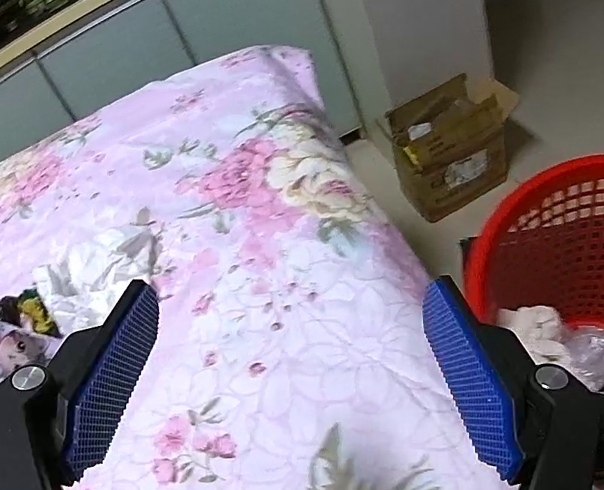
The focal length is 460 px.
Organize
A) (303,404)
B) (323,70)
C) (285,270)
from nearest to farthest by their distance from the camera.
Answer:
(303,404)
(285,270)
(323,70)

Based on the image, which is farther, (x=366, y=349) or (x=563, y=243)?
(x=563, y=243)

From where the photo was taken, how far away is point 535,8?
1681 millimetres

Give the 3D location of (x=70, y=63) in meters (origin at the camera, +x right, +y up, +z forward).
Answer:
(-0.594, 0.444, 1.002)

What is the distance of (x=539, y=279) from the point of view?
1.067 feet

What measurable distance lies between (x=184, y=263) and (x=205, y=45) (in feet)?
3.149

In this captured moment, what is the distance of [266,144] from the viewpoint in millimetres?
386

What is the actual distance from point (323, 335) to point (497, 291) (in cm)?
12.7

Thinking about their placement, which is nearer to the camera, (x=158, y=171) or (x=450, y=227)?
(x=158, y=171)

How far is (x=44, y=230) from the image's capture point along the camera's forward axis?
41.5cm

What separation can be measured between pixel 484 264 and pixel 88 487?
269 mm

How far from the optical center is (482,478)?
0.570 feet

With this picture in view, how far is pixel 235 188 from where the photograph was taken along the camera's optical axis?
1.162 feet

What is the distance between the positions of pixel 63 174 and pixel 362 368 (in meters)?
0.418

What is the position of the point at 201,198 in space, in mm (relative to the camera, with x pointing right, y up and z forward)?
(-79, 36, 359)

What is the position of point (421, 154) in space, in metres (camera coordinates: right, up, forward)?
(0.272, 0.200, 1.012)

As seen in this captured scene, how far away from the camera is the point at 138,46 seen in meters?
1.038

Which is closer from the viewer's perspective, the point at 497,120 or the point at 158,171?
the point at 158,171

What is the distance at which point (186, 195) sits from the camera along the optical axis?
0.367 metres

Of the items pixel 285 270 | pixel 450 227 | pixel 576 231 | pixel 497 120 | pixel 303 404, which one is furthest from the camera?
pixel 450 227

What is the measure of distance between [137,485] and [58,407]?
182 mm

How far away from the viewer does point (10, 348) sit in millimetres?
256

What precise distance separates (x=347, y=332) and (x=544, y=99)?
4.591ft
